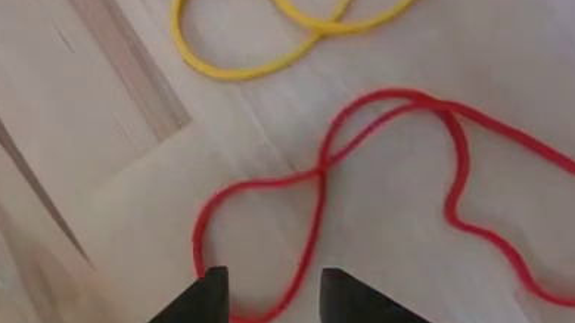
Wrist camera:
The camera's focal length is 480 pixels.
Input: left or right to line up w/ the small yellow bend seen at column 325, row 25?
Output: right
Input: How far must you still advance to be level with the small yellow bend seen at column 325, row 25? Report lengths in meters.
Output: 0.030
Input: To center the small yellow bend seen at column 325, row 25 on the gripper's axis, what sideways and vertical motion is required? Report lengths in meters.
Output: right by 0.013, then up by 0.057
